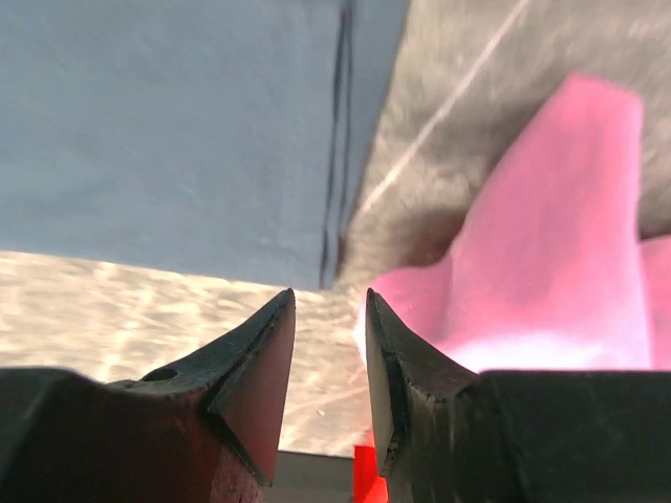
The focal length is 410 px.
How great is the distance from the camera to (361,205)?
0.21 metres

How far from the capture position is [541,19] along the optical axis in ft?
0.52

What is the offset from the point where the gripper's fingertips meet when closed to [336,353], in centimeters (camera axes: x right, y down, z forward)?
(0.0, 5.5, 14.0)

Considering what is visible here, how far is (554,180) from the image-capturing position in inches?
6.14

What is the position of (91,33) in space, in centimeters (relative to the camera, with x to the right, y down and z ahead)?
(-10.1, -8.7, 16.3)

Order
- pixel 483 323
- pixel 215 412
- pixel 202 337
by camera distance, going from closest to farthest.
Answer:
1. pixel 215 412
2. pixel 483 323
3. pixel 202 337

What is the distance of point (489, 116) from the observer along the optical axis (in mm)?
182

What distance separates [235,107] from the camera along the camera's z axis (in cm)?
18.1

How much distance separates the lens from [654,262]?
0.643 feet

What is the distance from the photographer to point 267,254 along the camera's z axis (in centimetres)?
23.3

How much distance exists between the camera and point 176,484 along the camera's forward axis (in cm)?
5.8

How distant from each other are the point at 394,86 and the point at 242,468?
0.500 feet

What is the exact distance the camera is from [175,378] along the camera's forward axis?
0.237 ft

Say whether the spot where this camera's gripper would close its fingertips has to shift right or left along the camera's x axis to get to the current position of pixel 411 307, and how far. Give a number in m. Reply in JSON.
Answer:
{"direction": "right", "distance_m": 0.035}

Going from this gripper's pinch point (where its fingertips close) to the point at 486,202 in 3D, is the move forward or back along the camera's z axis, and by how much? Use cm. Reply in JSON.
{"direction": "forward", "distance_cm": 2.3}

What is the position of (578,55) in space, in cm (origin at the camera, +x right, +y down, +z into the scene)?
(9.5, -7.9, 16.5)

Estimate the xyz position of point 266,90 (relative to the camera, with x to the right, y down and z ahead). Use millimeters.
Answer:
(-33, -68, 176)

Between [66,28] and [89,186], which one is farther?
[89,186]

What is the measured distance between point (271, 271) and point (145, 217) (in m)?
0.07

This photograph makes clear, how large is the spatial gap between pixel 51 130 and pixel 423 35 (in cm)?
17.1

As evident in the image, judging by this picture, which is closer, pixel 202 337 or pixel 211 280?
pixel 211 280

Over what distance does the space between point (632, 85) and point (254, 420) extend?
7.72 inches

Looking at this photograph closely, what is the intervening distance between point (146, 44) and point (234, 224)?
92 millimetres

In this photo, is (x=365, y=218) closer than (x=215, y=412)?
No

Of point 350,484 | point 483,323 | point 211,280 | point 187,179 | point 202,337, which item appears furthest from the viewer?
point 350,484

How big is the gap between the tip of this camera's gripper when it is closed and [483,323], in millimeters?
59
